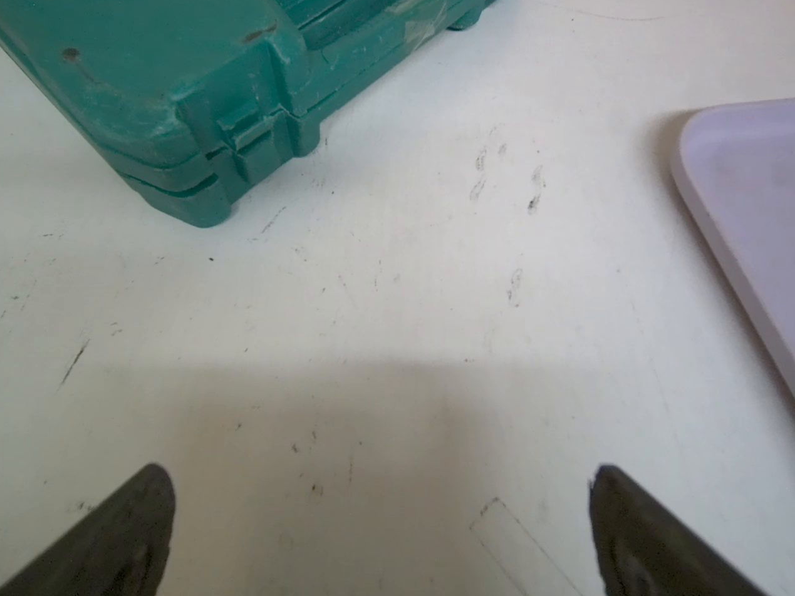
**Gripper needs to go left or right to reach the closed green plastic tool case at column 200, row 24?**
Left.

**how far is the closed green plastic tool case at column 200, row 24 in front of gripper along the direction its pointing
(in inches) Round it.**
Approximately 4 in.

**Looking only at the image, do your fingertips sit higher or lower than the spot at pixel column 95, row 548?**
Higher.

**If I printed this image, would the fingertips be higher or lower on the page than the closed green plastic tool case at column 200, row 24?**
Lower.

